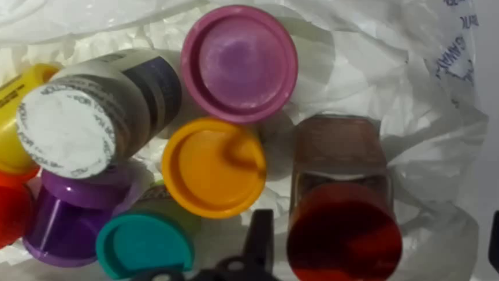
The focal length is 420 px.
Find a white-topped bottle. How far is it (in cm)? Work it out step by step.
Pixel: (93, 115)
Endpoints: (81, 63), (129, 157)
Size in pixels = sqrt((129 - 81)**2 + (157 - 63)**2) = 106 px
True size ~ 4.4 cm
Depth = focal length * true size / size in pixels = 420 * 4.4 / 106 = 17.4 cm
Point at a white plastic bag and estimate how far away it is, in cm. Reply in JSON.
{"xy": [375, 13], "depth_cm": 18.4}
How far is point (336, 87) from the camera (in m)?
0.233
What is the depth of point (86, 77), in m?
0.170
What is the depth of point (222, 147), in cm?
20.1
